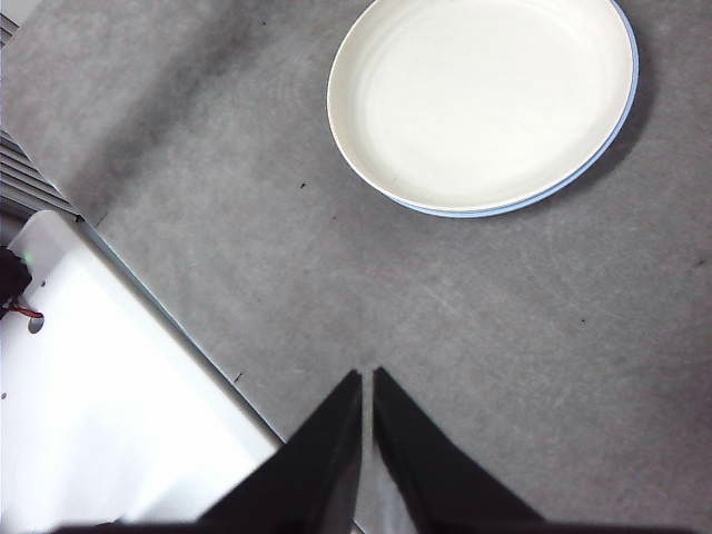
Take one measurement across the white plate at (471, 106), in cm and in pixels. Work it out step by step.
True size ≈ 20.5 cm
Edge pixels: (328, 108), (629, 108)
Size in the image = 629 − 328 = 301 px
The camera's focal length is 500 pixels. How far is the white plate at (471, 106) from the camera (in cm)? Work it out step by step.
Depth = focal length × true size / size in the image = 500 × 20.5 / 301 = 34.1 cm
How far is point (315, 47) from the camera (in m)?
0.44
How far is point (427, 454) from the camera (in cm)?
8.2
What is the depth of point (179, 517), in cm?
35.3
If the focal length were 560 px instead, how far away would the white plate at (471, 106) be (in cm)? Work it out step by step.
Depth = focal length × true size / size in the image = 560 × 20.5 / 301 = 38.1 cm
